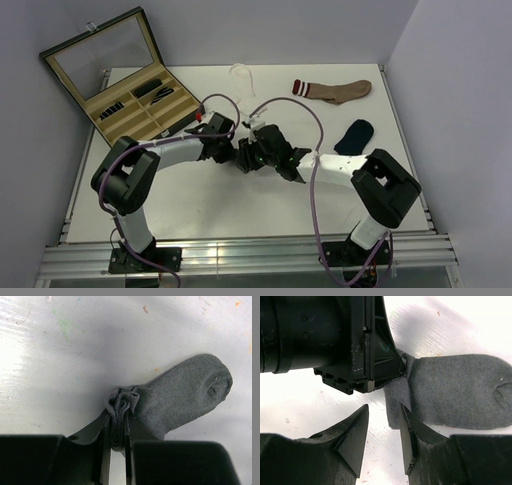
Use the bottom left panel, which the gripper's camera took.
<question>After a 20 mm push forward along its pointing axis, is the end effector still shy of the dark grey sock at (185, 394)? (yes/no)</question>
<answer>Yes</answer>
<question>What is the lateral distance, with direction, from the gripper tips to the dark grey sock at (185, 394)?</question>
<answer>Right by 76 mm</answer>
